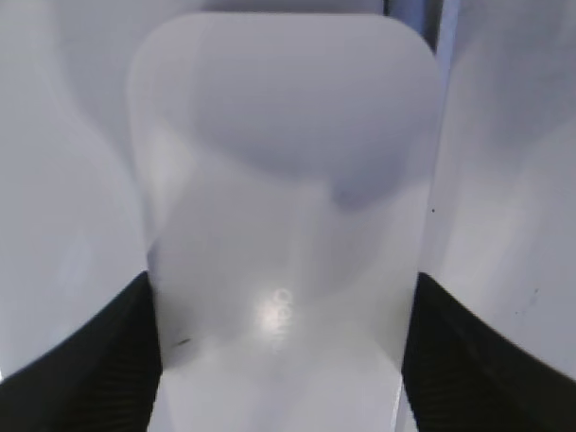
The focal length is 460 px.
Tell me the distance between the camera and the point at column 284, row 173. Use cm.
9.5

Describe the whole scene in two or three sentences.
A pale, glossy object with rounded upper corners fills the middle of the view, narrowing slightly toward the bottom. Dark gripper fingers reach in from the lower left and lower right, on either side of it. The background is mostly plain grey-white surfaces, with a darker bluish strip near the top.

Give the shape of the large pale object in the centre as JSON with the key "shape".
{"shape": "tapered rectangle with rounded upper corners"}

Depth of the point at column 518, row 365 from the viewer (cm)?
7.8

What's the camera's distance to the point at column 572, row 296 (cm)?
19.1

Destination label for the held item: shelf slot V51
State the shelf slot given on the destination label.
Shelf slot V51

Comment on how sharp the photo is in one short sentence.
The photo is soft and rather blurry.

